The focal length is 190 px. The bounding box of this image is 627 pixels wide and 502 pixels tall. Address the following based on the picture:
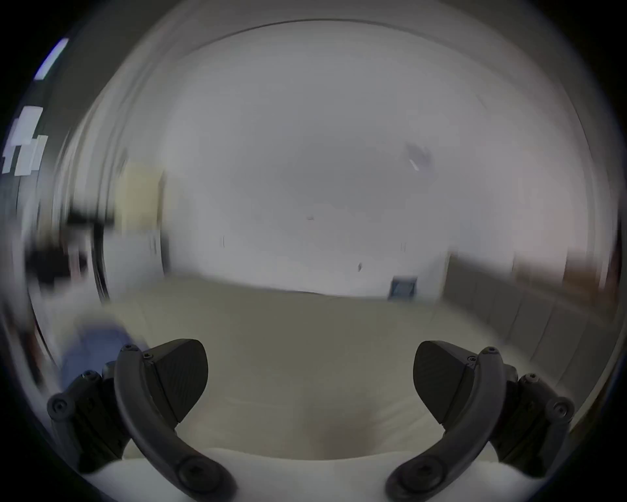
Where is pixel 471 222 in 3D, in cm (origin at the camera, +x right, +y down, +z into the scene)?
(110.3, -20.6, 98.3)

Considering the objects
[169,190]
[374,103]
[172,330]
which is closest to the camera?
[172,330]

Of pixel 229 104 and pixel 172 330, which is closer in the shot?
pixel 172 330

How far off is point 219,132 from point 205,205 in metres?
0.584

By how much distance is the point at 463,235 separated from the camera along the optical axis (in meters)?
1.007

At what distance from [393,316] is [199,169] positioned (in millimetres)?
1627

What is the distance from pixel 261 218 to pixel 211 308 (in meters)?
0.644

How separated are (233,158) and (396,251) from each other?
128.7 centimetres

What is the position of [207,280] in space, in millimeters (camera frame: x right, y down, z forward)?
(-849, 233, 1328)

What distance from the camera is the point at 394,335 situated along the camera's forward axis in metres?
0.609

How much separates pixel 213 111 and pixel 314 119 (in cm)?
89.1

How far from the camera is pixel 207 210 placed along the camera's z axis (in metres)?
1.234

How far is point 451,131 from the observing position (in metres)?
0.896

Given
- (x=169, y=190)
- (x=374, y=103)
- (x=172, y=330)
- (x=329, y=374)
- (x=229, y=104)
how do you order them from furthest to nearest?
(x=169, y=190), (x=229, y=104), (x=374, y=103), (x=172, y=330), (x=329, y=374)

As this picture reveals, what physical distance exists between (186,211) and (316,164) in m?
1.092

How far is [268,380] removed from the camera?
1.443 ft

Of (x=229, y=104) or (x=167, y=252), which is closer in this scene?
(x=229, y=104)

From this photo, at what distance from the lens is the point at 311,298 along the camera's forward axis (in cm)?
105.0

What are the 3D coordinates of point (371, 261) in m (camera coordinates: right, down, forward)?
(0.363, 0.061, 1.125)

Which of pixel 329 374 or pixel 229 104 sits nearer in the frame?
pixel 329 374

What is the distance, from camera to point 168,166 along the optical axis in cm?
123.0

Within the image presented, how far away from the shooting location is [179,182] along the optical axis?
1.235 metres

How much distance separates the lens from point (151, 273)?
1.115 meters
